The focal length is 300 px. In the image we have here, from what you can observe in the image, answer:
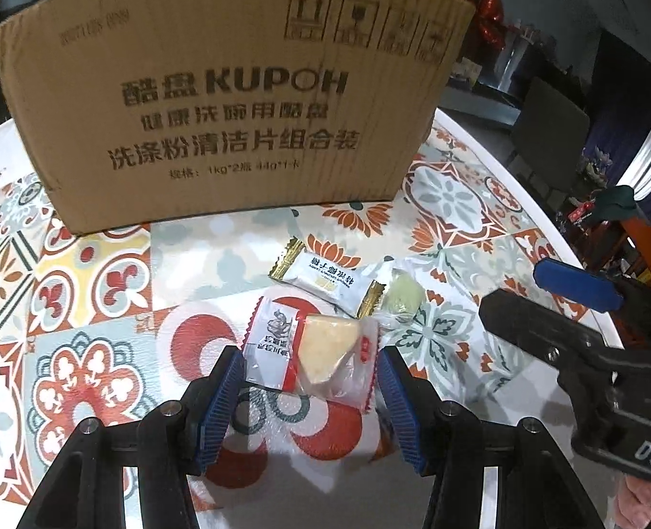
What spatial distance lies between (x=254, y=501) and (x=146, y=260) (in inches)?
5.34

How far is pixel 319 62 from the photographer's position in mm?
109

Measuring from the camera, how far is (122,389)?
0.10 metres

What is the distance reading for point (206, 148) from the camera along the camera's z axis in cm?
13.1

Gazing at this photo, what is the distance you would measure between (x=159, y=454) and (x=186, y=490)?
0.037 feet

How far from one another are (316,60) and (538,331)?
0.14 m

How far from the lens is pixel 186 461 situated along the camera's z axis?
0.06 metres

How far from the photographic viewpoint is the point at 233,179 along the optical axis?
15.4cm

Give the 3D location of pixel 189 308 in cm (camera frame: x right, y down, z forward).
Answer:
(-6.7, 2.2, 13.5)

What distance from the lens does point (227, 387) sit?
3.60 inches

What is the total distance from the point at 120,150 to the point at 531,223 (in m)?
0.34

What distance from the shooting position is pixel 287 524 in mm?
85

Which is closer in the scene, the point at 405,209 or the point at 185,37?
the point at 185,37

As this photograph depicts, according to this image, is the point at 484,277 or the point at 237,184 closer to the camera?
the point at 237,184

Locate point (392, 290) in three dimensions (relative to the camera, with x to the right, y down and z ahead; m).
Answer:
(0.037, 0.014, 0.159)

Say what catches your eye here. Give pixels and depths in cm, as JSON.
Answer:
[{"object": "white gold-ended bar", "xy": [327, 281], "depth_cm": 14.8}, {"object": "brown cardboard box", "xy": [228, 90], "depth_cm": 10.8}, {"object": "small green sweet", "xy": [403, 294], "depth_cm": 15.5}, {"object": "yellow wedge", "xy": [313, 354], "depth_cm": 12.5}]

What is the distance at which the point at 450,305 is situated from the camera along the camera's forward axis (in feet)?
0.54

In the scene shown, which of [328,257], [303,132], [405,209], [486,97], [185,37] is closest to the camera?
[185,37]
